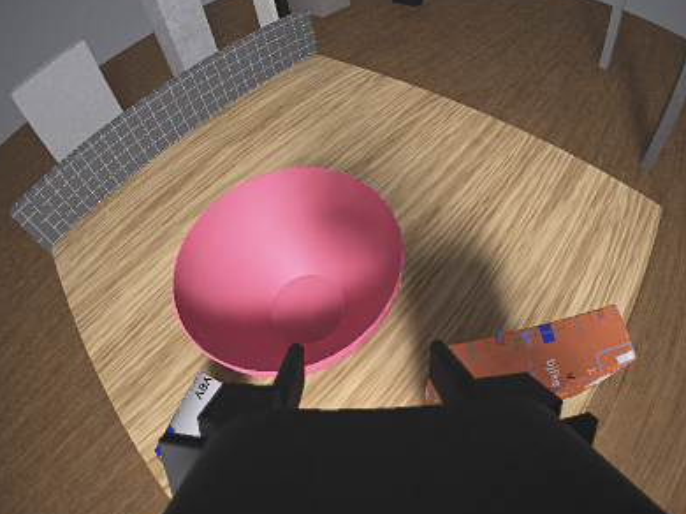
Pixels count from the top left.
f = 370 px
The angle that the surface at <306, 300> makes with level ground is 0 degrees.
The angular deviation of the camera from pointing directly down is 34 degrees.
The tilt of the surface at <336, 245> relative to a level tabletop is 51 degrees.
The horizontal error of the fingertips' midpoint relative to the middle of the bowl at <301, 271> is 7.3 inches.
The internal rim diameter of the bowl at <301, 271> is 9.7 inches.
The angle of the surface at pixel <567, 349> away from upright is 90 degrees.
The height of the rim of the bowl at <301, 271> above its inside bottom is 5.1 inches.
